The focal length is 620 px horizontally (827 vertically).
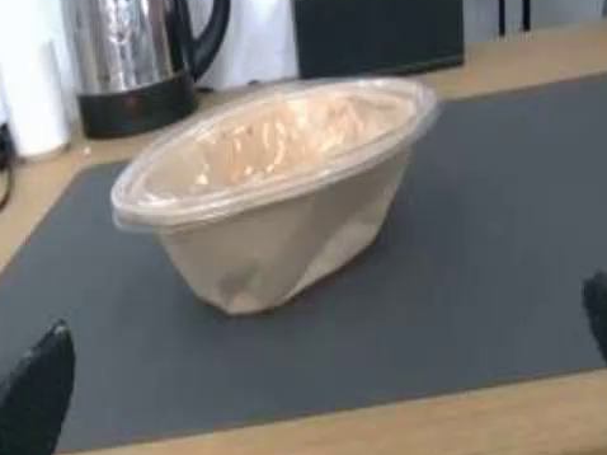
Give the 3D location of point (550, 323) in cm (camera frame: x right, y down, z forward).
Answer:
(12.4, 3.7, 31.2)

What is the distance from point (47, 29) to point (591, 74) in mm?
700

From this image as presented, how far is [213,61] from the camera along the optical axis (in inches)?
34.81

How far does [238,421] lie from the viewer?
0.949 ft

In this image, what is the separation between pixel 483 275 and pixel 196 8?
0.593 meters

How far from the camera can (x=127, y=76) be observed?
751 mm

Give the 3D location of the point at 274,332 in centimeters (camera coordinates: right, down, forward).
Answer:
(-1.5, 4.5, 33.9)

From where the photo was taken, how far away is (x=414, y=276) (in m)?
0.364

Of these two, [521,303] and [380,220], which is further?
[380,220]

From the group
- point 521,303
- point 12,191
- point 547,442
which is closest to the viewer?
point 547,442

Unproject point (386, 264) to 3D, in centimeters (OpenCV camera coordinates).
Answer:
(5.2, 1.8, 38.0)

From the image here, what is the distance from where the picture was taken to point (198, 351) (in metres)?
0.341

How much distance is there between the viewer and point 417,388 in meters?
0.288

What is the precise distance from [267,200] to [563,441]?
163 millimetres

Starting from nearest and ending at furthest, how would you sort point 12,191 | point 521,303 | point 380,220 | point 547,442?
point 547,442
point 521,303
point 380,220
point 12,191

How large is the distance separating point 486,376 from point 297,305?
0.114 meters

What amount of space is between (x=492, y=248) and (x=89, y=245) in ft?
1.006

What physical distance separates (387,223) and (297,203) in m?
0.110

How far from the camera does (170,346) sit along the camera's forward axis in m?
0.347

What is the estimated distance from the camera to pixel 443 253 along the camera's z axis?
1.256ft

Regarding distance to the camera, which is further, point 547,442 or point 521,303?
point 521,303

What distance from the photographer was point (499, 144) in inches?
20.65

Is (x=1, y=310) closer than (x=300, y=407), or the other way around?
(x=300, y=407)
